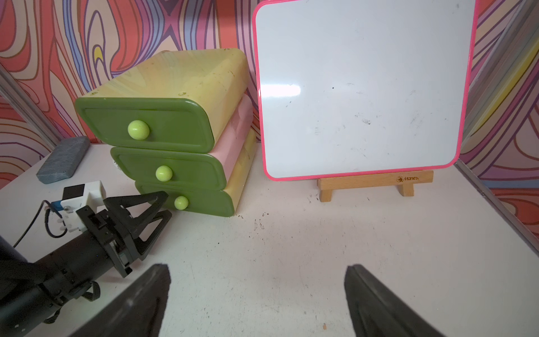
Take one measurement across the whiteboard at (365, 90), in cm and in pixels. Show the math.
Actual span ≈ 35.0 cm
Edge pixels: (258, 90), (467, 90)
Apparent span = 467 - 258 = 209 px
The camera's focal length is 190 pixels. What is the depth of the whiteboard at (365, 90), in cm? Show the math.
Distance = focal length · actual span / apparent span = 190 · 35.0 / 209 = 31.8 cm
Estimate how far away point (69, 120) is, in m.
0.61
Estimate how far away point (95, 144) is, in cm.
61.2
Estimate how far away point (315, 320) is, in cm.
24.9
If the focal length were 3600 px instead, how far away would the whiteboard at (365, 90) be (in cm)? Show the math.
Distance = focal length · actual span / apparent span = 3600 · 35.0 / 209 = 602.9 cm
